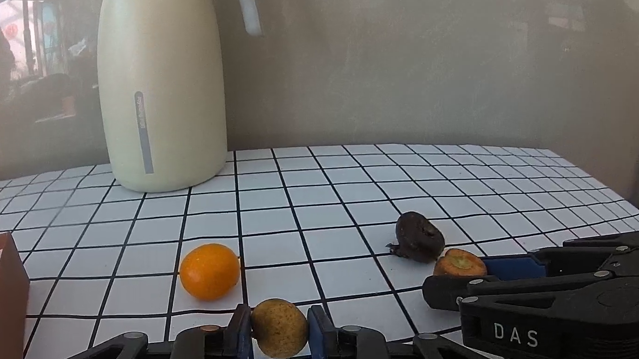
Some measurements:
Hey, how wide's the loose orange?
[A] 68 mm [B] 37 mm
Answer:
B
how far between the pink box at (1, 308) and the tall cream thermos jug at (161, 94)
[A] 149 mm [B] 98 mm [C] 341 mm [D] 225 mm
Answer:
D
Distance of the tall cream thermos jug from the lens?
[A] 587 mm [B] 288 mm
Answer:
B
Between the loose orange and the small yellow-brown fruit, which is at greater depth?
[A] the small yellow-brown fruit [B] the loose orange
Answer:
B
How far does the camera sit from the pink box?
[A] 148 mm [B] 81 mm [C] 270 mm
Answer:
A
